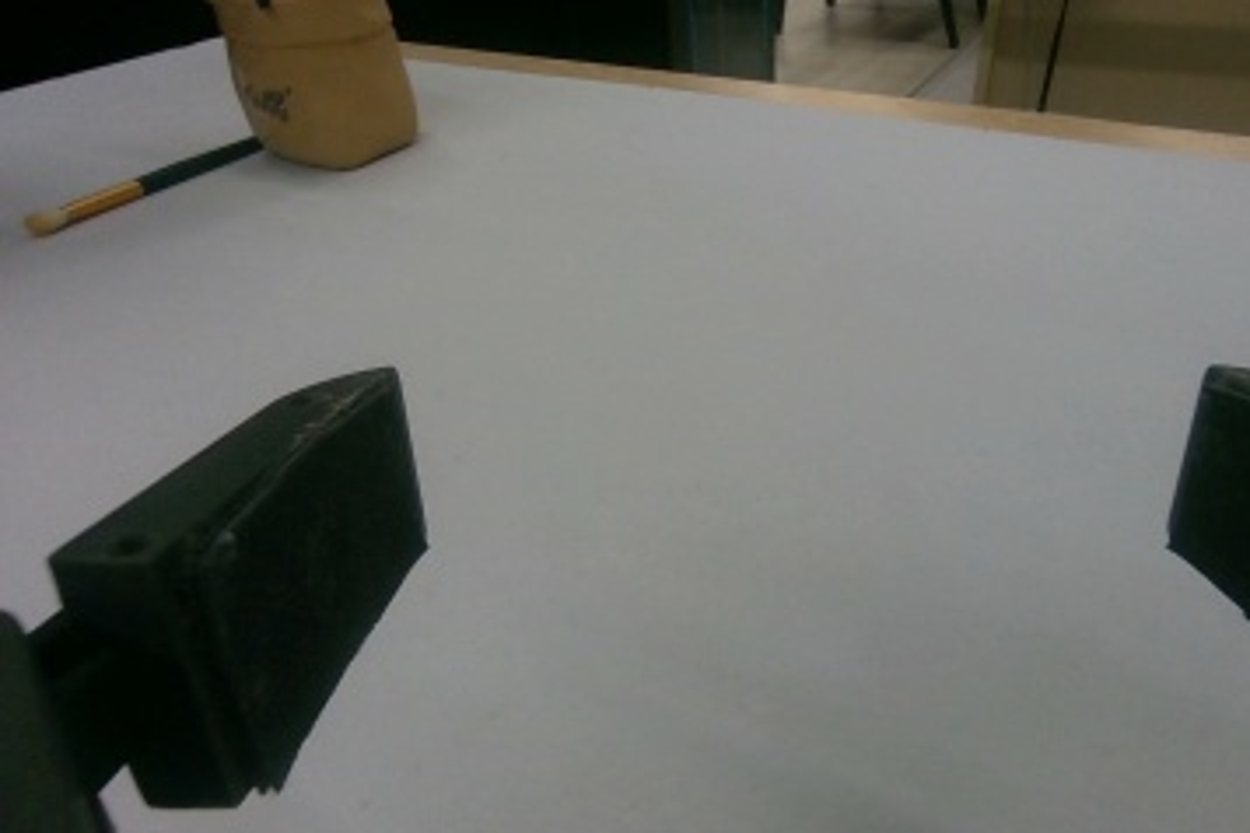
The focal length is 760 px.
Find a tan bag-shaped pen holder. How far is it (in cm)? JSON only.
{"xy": [323, 85], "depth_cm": 35.1}
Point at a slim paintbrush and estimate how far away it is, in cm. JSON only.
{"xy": [47, 222], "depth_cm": 32.5}
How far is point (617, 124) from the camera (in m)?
0.417
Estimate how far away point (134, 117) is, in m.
0.452
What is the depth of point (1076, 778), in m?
0.136
